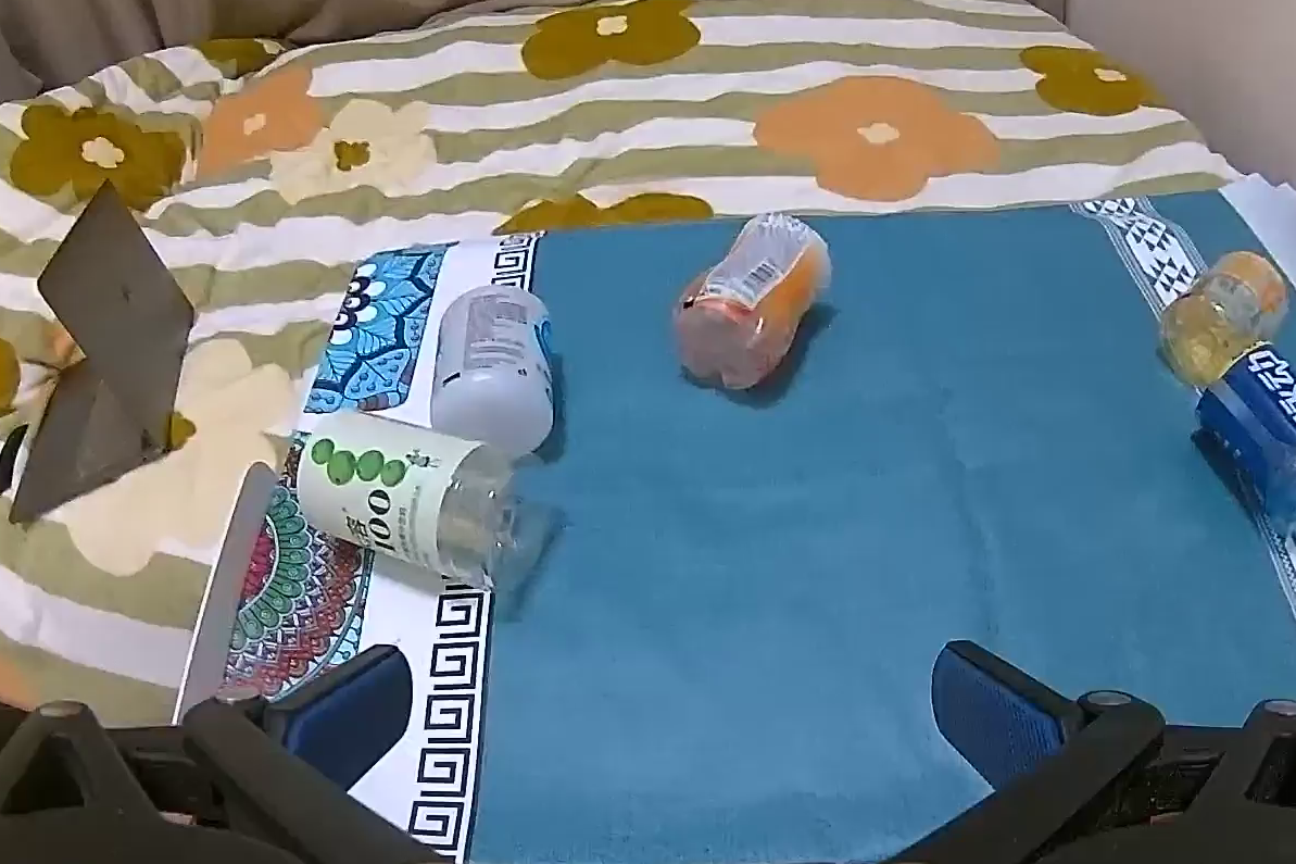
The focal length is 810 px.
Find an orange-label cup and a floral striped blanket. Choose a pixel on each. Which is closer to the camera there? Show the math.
Orange-label cup: pixel (752, 316), depth ~ 37.8 cm
Floral striped blanket: pixel (580, 105), depth ~ 97.4 cm
Depths: 37.8 < 97.4
Closer to the camera: orange-label cup
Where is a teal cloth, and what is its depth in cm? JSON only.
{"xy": [794, 581], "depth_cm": 34.9}
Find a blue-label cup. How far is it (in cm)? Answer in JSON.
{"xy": [1279, 435], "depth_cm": 31.0}
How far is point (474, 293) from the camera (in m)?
0.399
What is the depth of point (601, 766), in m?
0.305
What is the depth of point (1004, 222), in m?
0.496
